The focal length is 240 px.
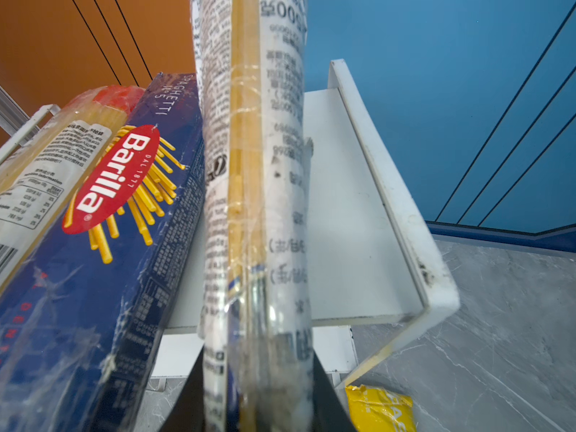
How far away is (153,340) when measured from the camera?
100 mm

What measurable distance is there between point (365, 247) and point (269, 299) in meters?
0.090

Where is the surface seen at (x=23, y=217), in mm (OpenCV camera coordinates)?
(-152, 1, 124)

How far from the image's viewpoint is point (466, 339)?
0.420 meters

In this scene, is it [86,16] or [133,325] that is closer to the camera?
[133,325]

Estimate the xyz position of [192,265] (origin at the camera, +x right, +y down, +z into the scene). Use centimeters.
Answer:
(-5.7, 2.7, 13.7)

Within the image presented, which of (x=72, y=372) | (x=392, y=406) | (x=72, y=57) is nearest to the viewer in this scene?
(x=72, y=372)

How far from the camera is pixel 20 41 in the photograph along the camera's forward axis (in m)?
0.369

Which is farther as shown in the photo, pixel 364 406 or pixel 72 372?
pixel 364 406

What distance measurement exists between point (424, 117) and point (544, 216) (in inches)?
11.59

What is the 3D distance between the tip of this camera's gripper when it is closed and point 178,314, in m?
0.054

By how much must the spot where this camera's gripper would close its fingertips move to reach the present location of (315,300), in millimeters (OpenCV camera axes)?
(24, -9, 28)

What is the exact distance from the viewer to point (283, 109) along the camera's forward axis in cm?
7.8

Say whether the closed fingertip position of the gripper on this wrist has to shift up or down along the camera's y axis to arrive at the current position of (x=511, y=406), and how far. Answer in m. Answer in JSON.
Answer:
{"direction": "down", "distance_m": 0.195}

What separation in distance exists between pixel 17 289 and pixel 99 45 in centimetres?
44.4

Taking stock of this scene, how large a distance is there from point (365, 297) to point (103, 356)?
110 millimetres

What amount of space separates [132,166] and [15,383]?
0.095 meters

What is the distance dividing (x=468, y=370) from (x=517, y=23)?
422 millimetres

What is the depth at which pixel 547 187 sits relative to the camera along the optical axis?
42.3cm

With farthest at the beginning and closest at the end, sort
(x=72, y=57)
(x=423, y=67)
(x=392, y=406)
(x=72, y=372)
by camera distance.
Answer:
(x=72, y=57)
(x=392, y=406)
(x=423, y=67)
(x=72, y=372)

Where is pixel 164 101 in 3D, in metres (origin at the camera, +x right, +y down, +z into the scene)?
(-0.093, -0.080, 0.171)

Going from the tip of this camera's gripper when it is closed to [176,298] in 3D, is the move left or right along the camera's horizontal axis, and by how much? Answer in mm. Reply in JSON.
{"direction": "left", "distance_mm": 49}

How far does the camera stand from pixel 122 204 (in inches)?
4.38

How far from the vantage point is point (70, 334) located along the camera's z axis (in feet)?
0.254

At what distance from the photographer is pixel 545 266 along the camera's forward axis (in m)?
0.482

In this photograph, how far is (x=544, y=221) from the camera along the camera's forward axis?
477 millimetres
